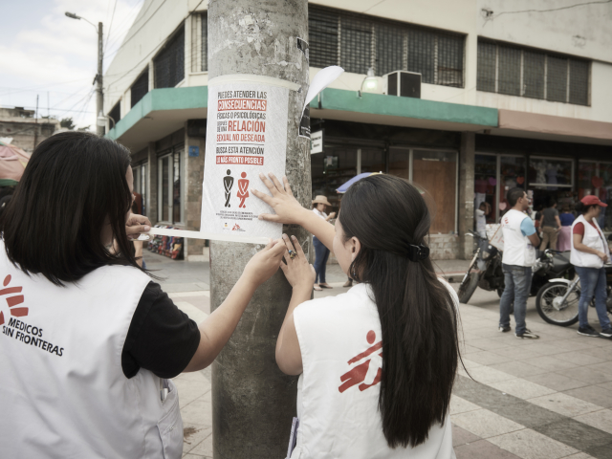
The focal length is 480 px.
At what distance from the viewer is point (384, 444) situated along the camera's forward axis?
4.47ft

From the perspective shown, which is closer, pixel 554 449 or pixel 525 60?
pixel 554 449

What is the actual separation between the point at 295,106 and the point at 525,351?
4968mm

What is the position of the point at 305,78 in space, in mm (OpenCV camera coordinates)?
(-2, -637, 2018)

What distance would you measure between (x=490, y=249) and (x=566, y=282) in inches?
54.9

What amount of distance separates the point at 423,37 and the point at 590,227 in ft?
31.7

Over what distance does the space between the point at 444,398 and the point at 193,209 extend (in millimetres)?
11880

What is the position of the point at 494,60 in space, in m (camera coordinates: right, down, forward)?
(5.98, -5.35, 15.10)

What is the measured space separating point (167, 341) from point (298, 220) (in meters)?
0.76

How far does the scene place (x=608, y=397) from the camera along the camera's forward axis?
14.1 ft

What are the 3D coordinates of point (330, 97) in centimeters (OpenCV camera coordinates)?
(58, -313, 1128)

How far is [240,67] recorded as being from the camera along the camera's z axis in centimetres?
186

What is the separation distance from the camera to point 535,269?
7.70 meters

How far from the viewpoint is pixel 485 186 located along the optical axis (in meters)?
15.4

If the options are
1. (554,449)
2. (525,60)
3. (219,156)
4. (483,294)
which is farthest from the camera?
(525,60)

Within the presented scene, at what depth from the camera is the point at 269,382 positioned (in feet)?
6.47

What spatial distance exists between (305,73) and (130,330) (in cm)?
129

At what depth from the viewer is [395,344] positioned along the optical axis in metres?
1.35

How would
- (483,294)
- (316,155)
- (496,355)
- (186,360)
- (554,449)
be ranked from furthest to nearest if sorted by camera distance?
(316,155)
(483,294)
(496,355)
(554,449)
(186,360)

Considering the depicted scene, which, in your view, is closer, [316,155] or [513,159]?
[316,155]

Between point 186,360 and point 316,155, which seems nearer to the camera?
point 186,360

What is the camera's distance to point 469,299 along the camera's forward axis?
8.47 meters

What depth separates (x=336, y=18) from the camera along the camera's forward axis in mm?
12772
